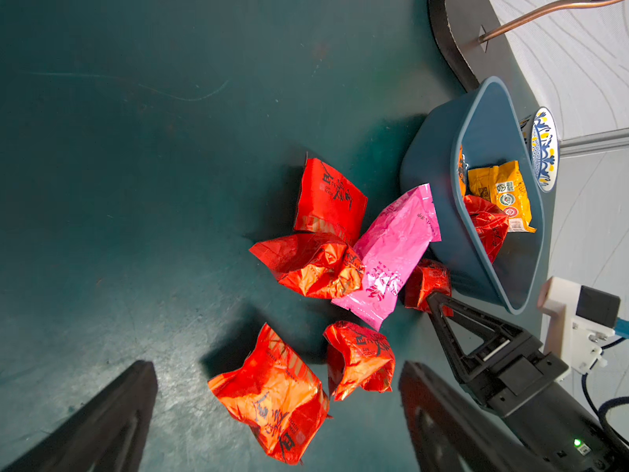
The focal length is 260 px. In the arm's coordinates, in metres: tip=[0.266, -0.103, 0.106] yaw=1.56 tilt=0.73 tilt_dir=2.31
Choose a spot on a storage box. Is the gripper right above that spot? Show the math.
Storage box: at (432, 155)
Going straight down, the gripper lands at: (200, 312)
Error right in the image ≈ 0.208 m
Error up in the image ≈ 0.117 m
Image right, in the arm's axes = (cos(yaw), sin(yaw)) = (cos(1.56), sin(1.56)) = (0.011, 1.000)
Image up, in the arm's axes = (-sin(yaw), cos(yaw)) = (-1.000, 0.011)
Move = error right × image right + error up × image up = 0.208 × (0.011, 1.000) + 0.117 × (-1.000, 0.011) = (-0.115, 0.209) m
Goal = tip + move = (0.266, -0.103) + (-0.115, 0.209) = (0.151, 0.106) m
Distance to move = √((-0.115)² + 0.209²) = 0.239 m
Lined up (within 0.02 m)? 0.239 ≥ 0.02, so no
